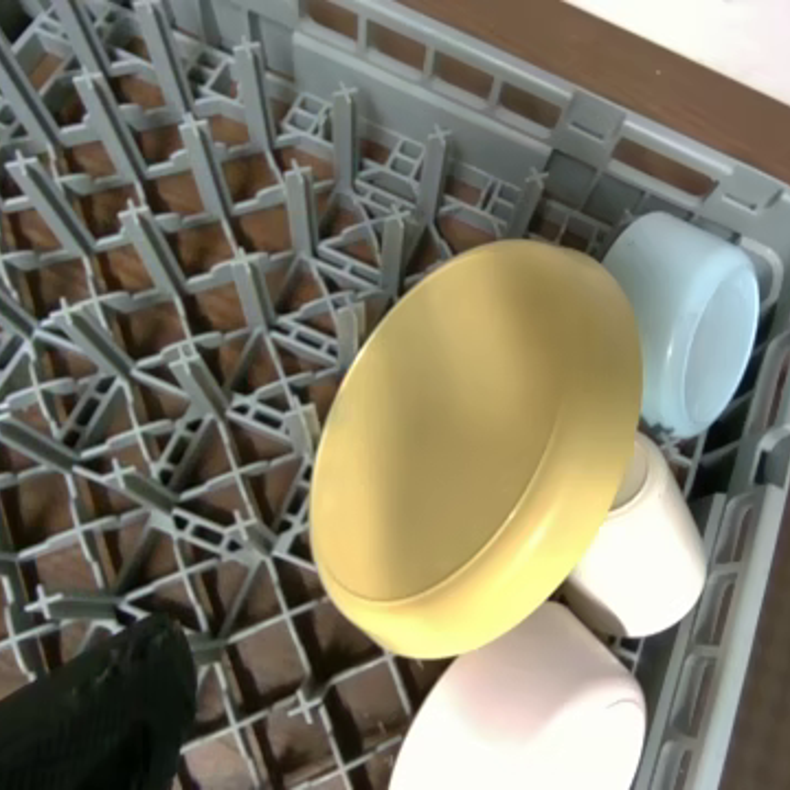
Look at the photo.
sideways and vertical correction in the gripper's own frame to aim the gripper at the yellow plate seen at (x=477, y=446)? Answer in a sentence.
Move 7 mm left and 59 mm down.
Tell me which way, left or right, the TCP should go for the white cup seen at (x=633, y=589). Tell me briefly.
From what I can see, right.
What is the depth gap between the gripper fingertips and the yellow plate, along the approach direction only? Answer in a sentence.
The yellow plate is 156 mm ahead.
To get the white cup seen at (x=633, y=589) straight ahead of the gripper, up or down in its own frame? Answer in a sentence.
Move the gripper down.
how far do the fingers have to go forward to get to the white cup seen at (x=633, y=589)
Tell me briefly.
Approx. 177 mm.
